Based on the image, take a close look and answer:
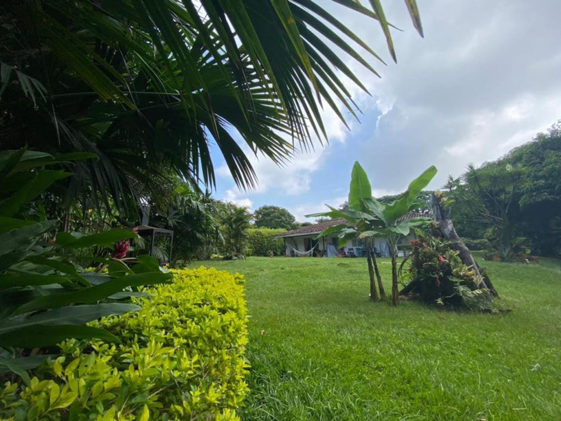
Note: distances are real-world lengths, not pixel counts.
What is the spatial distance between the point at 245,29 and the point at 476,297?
17.1 ft

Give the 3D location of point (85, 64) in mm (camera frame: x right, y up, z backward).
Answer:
(-852, 639, -1159)

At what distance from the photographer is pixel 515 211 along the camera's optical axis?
1604 centimetres

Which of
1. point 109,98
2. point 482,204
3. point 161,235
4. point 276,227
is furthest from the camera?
point 276,227

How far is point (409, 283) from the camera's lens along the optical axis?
5276 mm

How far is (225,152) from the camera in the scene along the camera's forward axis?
7.00 feet

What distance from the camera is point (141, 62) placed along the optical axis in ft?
4.97

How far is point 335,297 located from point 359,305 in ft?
2.37

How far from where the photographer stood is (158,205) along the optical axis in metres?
2.41

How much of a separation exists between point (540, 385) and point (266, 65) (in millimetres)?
2867

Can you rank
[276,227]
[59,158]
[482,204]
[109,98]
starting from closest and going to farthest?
[59,158] < [109,98] < [482,204] < [276,227]

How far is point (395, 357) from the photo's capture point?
7.60ft

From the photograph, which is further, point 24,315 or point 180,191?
point 180,191

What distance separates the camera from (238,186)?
223 centimetres

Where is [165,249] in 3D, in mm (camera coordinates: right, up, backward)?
(-2879, -975, -6646)

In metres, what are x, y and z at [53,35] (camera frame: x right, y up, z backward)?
(-0.90, 0.69, -1.05)

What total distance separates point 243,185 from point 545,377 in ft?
9.43

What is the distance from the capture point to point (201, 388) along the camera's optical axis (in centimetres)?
85

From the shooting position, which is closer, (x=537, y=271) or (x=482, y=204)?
(x=537, y=271)

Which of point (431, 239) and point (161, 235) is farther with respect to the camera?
point (161, 235)

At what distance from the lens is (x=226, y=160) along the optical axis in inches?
84.5

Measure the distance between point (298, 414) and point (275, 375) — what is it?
476 millimetres

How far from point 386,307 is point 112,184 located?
165 inches
